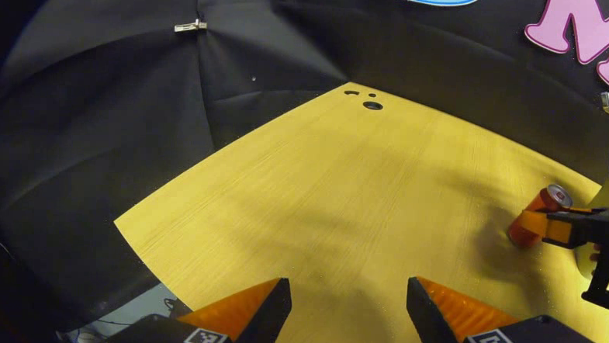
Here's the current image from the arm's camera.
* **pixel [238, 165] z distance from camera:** 39.4 cm
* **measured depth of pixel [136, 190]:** 59.8 cm
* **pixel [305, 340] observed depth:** 18.7 cm
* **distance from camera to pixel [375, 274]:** 25.1 cm
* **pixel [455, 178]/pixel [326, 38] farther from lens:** pixel [326, 38]
